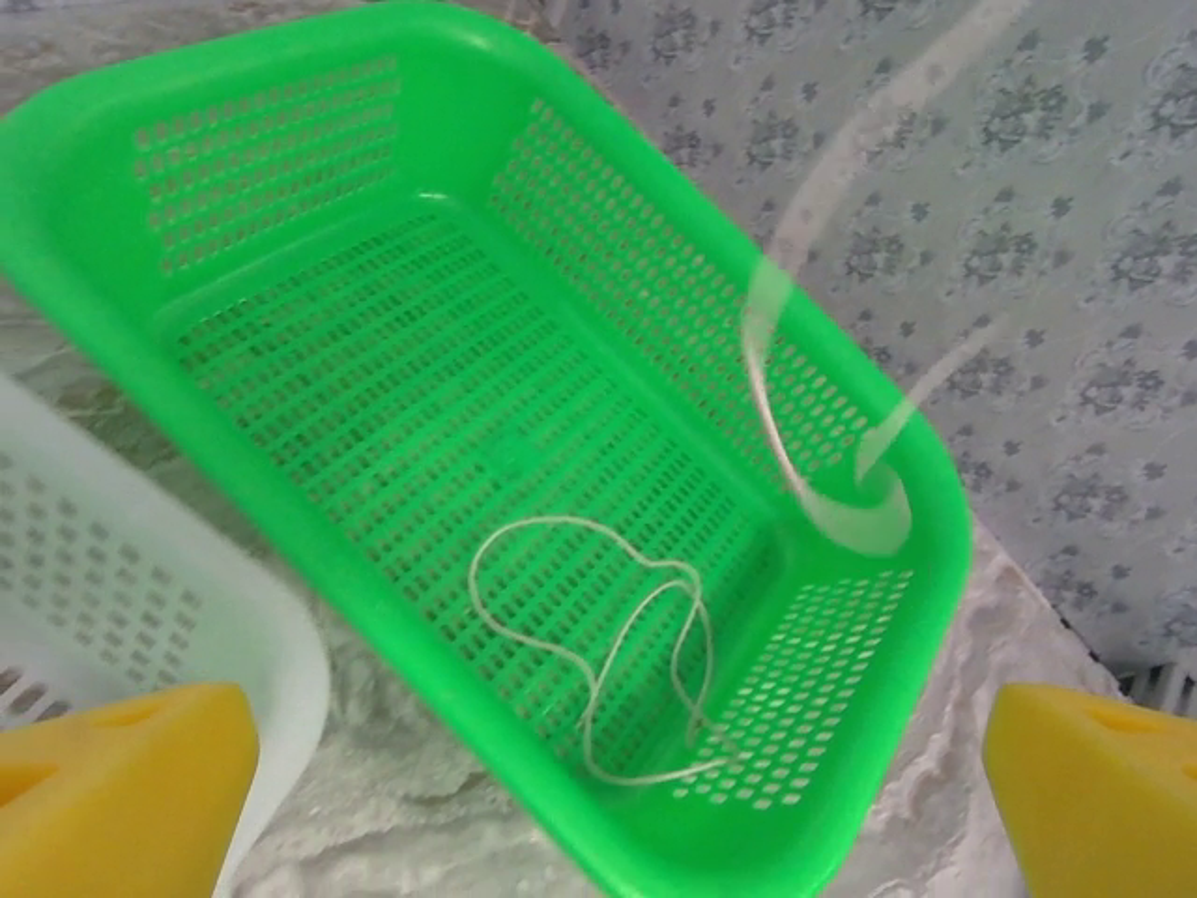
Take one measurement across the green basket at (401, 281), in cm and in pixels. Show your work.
True size ~ 37.4 cm
Edges: (176, 51), (882, 774)
Size in the image = sqrt((882 - 176)**2 + (774 - 51)**2) = 1011 px
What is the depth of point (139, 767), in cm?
7.4
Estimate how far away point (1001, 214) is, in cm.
47.0
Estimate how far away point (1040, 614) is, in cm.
48.7
